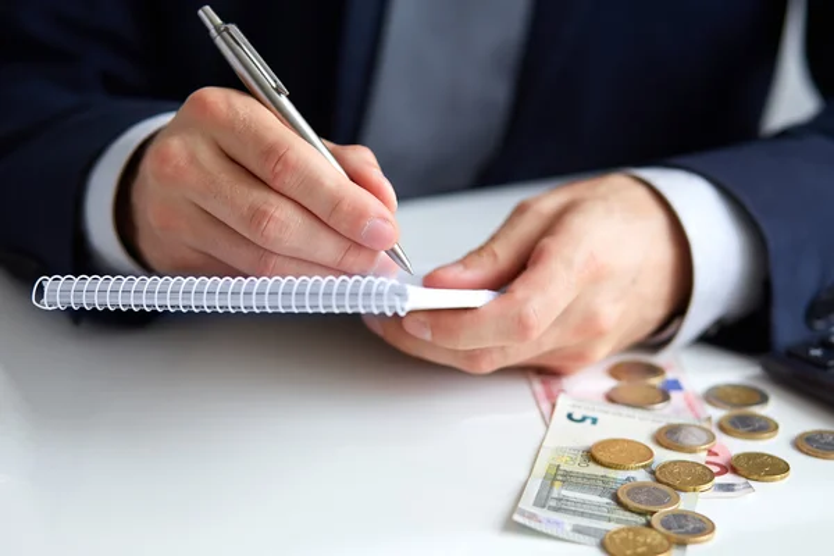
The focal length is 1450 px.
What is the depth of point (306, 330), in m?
0.673
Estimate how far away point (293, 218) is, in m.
0.555
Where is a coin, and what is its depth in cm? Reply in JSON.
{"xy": [622, 453], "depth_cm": 55.4}
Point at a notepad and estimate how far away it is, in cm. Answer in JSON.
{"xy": [249, 296], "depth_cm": 50.8}
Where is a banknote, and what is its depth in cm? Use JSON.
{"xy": [676, 407], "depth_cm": 59.9}
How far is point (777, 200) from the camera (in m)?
0.661
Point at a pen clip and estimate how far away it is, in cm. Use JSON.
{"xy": [255, 57], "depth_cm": 55.9}
